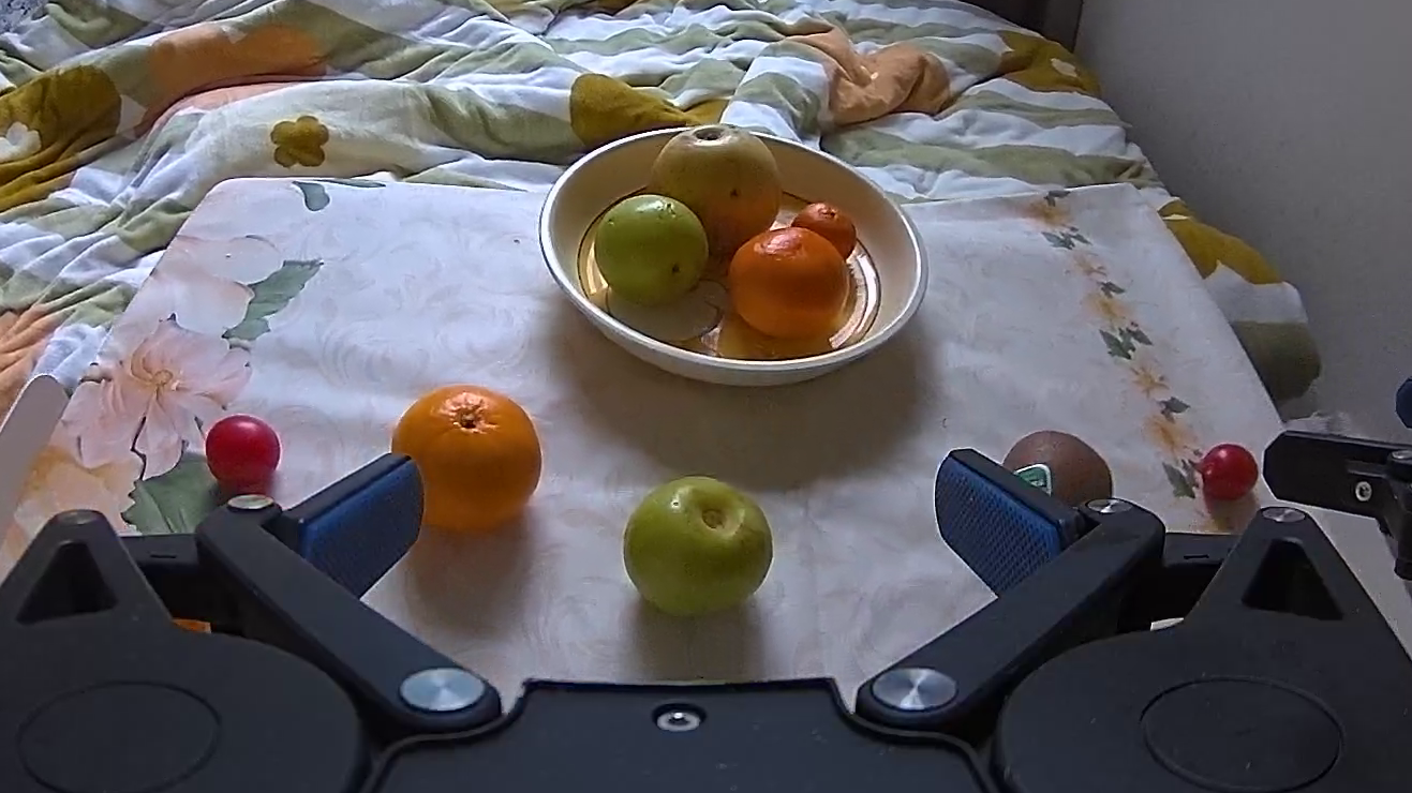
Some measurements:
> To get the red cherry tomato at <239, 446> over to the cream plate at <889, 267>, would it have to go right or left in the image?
right
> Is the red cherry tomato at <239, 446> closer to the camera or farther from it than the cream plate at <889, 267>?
closer
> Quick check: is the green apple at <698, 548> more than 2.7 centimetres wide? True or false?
true
